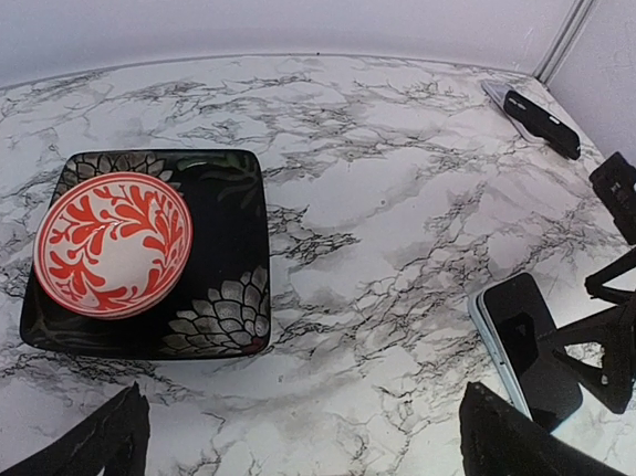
**Nudging the black square plate at (222,277) so it sits nearer the image's vertical centre line means moving it which way, left or right?
A. right
B. left**
A

**Suppose a sheet of paper hides the photo's left half. Would most of the red-and-white patterned bowl at (113,242) be hidden?
A. no
B. yes**
B

